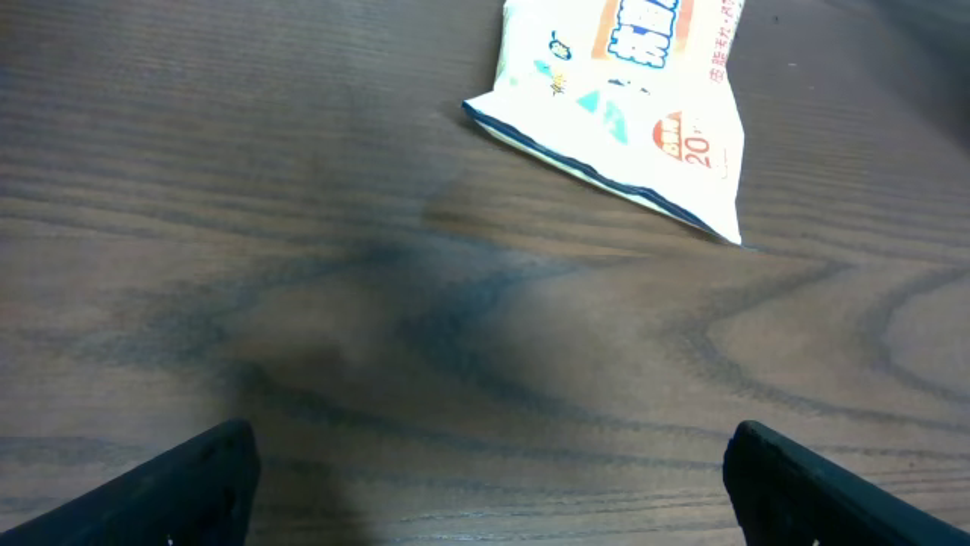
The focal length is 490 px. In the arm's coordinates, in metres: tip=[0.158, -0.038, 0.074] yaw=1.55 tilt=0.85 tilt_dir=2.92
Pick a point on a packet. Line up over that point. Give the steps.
Packet: pixel (608, 100)
Spot straight below the gripper: (431, 454)
Error right in the image ≈ 0.065 m
Error up in the image ≈ 0.141 m
Image right, in the arm's axes = (cos(yaw), sin(yaw)) = (cos(1.55), sin(1.55)) = (0.021, 1.000)
Image up, in the arm's axes = (-sin(yaw), cos(yaw)) = (-1.000, 0.021)
Move = error right × image right + error up × image up = 0.065 × (0.021, 1.000) + 0.141 × (-1.000, 0.021) = (-0.140, 0.068) m
Goal = tip + move = (0.158, -0.038) + (-0.140, 0.068) = (0.018, 0.030) m
Distance to move = √((-0.140)² + 0.068²) = 0.156 m
Lined up already (within 0.02 m)? 0.156 ≥ 0.02, so no
